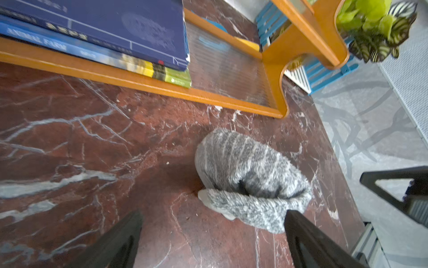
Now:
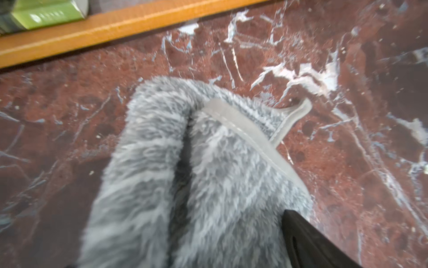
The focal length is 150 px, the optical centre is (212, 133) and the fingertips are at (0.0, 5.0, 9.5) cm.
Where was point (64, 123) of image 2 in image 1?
[156, 130]
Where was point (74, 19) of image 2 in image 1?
[185, 87]
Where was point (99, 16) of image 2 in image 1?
[193, 89]
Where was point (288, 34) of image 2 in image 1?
[253, 127]
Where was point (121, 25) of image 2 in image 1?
[203, 99]
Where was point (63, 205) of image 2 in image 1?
[149, 177]
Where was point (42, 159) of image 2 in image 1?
[140, 146]
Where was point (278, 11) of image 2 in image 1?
[251, 116]
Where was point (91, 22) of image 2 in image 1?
[191, 91]
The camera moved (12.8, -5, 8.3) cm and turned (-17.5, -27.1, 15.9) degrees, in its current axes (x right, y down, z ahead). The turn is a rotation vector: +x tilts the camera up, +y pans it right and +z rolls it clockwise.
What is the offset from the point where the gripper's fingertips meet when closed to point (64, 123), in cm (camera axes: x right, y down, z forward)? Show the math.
Same point in image 1: (156, 130)
Lens distortion: small
Without the rotation = (156, 130) rotated by (17.5, 27.1, -15.9) degrees = (223, 89)
Shift in x = 223 - 64 = 159 px
Pixels from centre = 223 - 212 = 11 px
Depth = (focal length * move right - pixels from centre * move ahead) / shift = (150 * 12.8 - 11 * 8.3) / 159 = (1920 - 91.3) / 159 = 1828.7 / 159 = 11.5 cm
Right of the camera = (x - centre x) * depth / focal length = (64 - 212) * 11.5 / 150 = -11.3 cm
Down from the camera = (y - centre y) * depth / focal length = (123 - 133) * 11.5 / 150 = -0.8 cm
From the fingertips = (right, down, depth) - fingertips = (-11.3, -0.8, 11.5) - (0.0, 5.0, 9.5) = (-11.3, -5.8, 2.0) cm
Between the fingers? no
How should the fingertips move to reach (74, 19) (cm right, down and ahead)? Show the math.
Same point in image 1: (185, 87)
Lens distortion: small
Without the rotation = (185, 87) rotated by (17.5, 27.1, -15.9) degrees = (237, 30)
Shift in x = 237 - 74 = 163 px
Pixels from centre = 237 - 212 = 25 px
Depth = (focal length * move right - pixels from centre * move ahead) / shift = (150 * 12.8 - 25 * 8.3) / 163 = (1920 - 207.5) / 163 = 1712.5 / 163 = 10.5 cm
Right of the camera: about -9.8 cm
Down from the camera: about -7.5 cm
From the fingertips = (right, down, depth) - fingertips = (-9.8, -7.5, 10.5) - (0.0, 5.0, 9.5) = (-9.8, -12.5, 1.0) cm
Between the fingers? no
